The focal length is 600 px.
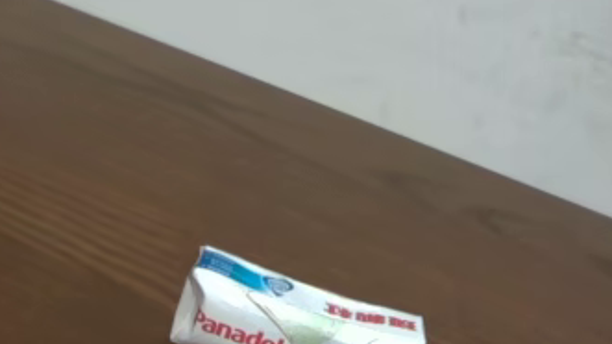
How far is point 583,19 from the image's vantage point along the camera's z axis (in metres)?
0.540

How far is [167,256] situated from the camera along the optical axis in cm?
37.2

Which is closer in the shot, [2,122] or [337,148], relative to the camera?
[2,122]

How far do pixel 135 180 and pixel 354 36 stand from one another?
0.279 meters

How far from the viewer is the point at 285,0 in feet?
1.996

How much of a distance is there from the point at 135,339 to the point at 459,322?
8.31 inches

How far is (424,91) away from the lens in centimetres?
60.7

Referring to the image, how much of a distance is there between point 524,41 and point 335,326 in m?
0.381

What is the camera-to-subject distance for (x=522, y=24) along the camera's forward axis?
556 mm

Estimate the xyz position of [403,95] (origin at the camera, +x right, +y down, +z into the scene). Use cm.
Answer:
(10.0, -7.8, 61.5)

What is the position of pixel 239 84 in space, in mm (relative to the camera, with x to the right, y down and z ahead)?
(-69, -91, 627)

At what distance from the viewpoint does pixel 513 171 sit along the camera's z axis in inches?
24.25

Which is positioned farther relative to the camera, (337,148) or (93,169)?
(337,148)

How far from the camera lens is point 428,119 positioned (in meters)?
0.618

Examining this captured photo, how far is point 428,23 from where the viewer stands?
0.579 m

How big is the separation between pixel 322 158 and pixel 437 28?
17.1 centimetres

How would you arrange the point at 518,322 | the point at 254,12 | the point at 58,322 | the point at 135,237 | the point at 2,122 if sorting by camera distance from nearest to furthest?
1. the point at 58,322
2. the point at 135,237
3. the point at 518,322
4. the point at 2,122
5. the point at 254,12

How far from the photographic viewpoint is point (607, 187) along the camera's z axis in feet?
1.959

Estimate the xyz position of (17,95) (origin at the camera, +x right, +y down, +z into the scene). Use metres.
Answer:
(-0.234, -0.062, 0.485)

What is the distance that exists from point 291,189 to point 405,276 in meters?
0.116

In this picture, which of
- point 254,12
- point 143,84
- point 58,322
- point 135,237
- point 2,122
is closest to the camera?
point 58,322

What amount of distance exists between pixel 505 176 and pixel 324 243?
274 millimetres

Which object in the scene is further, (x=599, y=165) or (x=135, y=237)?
(x=599, y=165)
